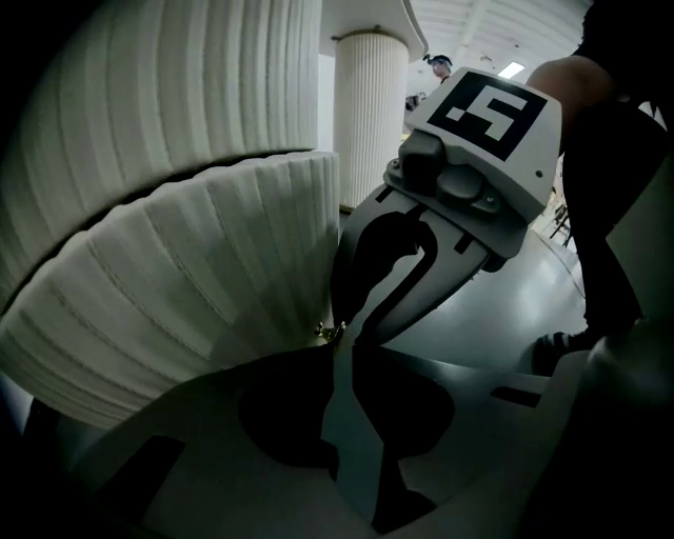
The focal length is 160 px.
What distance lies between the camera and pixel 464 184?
8.6cm

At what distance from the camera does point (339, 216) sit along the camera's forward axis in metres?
0.665

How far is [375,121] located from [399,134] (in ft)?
0.388

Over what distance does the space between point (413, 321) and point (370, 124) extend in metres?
0.653

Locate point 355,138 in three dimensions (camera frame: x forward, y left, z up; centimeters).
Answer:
(49.7, -5.4, 48.0)

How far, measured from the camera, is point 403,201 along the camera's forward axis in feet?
0.376

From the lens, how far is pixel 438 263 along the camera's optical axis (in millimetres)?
97

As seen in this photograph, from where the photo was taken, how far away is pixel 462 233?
9.3 cm

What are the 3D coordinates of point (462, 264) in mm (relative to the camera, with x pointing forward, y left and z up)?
(90, -80, 2)

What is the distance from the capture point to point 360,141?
19.62 inches

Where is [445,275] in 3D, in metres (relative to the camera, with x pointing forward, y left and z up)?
(0.094, -0.070, -0.005)

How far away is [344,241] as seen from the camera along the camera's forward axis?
13.1 centimetres

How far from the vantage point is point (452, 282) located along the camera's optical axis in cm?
9.2

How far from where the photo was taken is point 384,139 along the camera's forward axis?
486 millimetres
